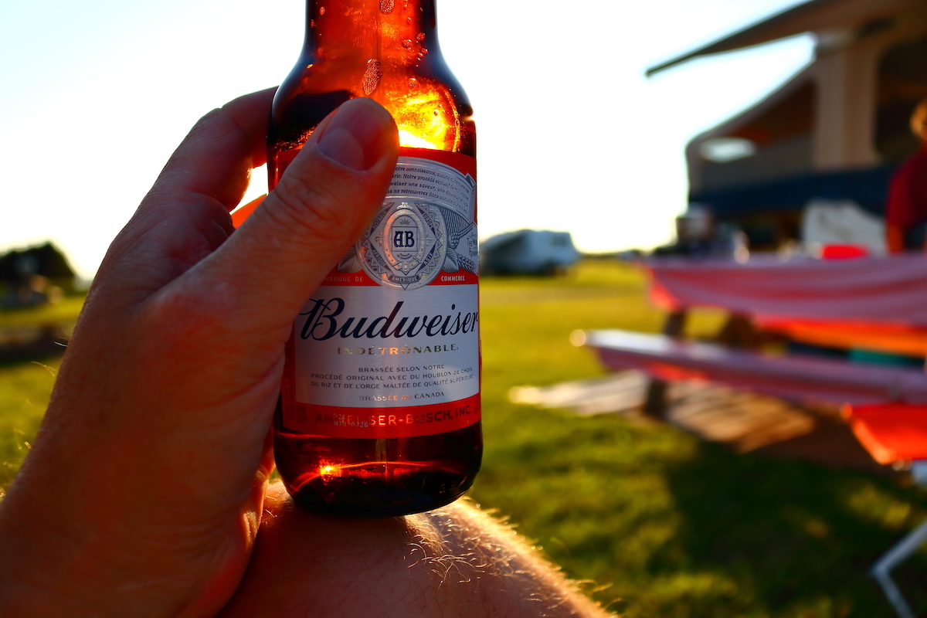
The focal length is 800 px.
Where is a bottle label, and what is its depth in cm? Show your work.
Location: (395, 315)
Opposite edges: (351, 435), (457, 154)
Apparent span = sqrt((457 - 351)^2 + (435 - 154)^2) = 300 px
Real span ≈ 9.2 cm
Distance = focal length * real span / apparent span = 800 * 9.2 / 300 = 24.5 cm
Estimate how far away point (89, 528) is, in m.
0.21
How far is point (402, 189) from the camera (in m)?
0.24
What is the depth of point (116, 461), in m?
0.21
